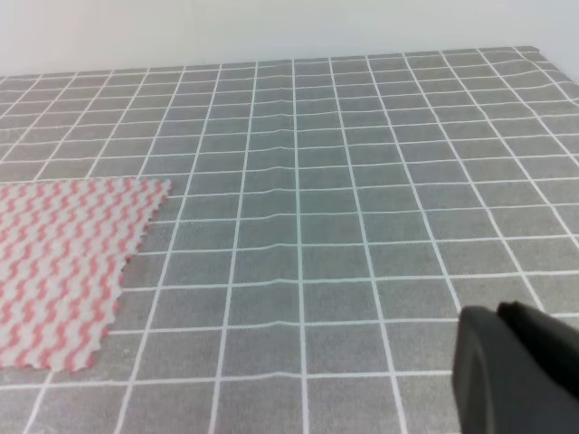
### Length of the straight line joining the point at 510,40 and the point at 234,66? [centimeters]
approximately 35.6 cm

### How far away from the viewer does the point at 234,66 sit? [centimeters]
approximately 70.2 cm

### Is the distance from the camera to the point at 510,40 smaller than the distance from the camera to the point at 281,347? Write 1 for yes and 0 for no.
0

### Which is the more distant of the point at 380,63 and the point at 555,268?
the point at 380,63

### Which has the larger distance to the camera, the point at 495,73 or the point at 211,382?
the point at 495,73

